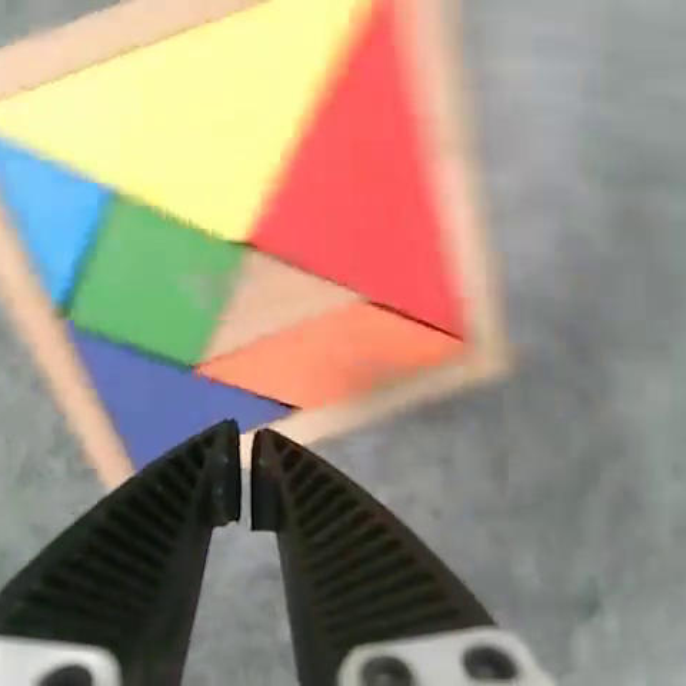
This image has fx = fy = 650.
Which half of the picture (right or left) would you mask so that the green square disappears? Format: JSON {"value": "left"}
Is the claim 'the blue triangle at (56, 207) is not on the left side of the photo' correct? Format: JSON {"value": "no"}
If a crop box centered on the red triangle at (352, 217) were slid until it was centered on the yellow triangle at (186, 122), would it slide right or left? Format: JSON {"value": "left"}
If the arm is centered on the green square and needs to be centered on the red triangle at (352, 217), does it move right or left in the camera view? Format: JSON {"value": "right"}
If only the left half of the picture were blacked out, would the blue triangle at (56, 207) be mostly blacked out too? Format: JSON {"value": "yes"}
